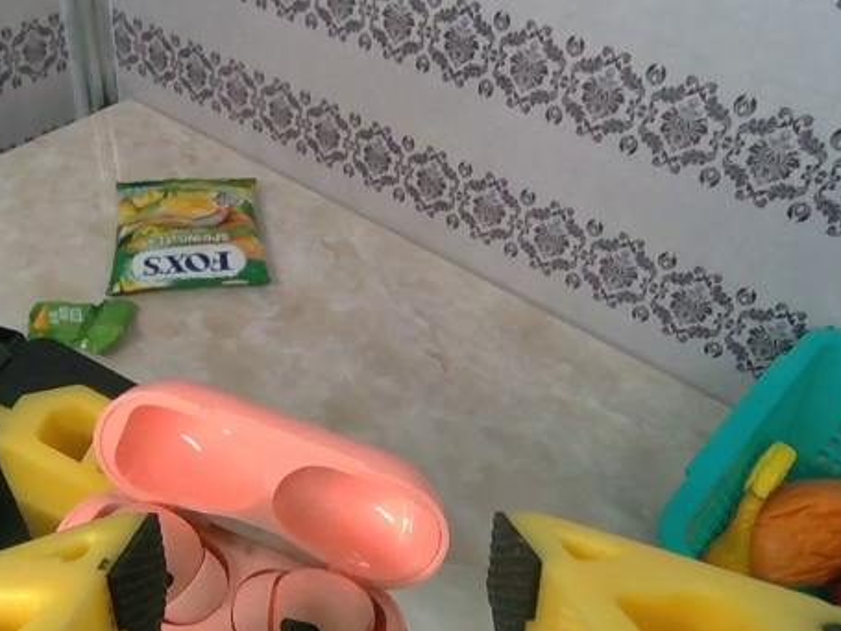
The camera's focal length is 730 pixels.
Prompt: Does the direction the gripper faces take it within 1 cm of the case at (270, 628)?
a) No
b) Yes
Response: a

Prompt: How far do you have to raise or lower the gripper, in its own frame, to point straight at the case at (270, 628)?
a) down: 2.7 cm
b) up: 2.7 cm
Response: a

